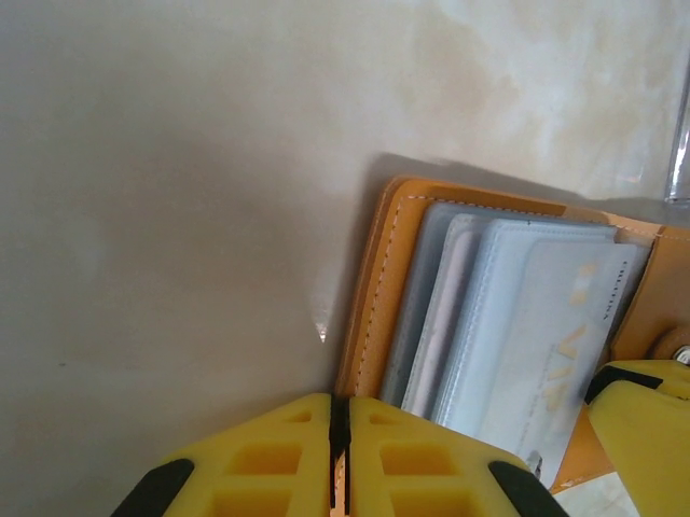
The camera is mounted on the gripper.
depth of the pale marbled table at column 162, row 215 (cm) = 7
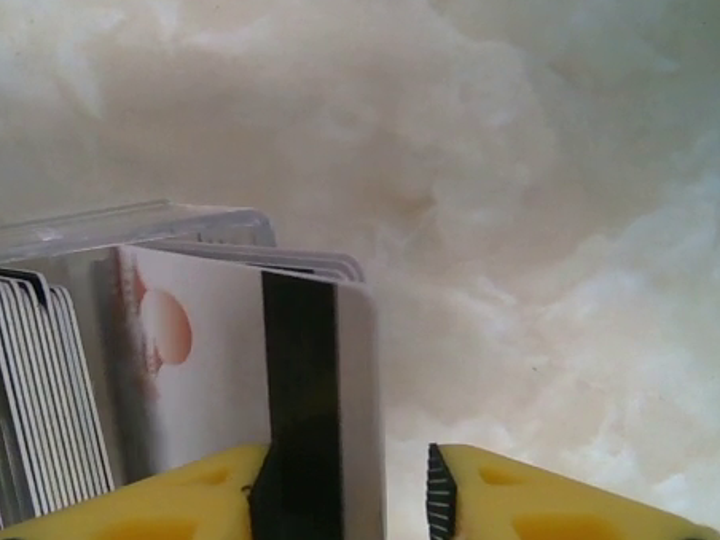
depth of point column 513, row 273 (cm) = 17
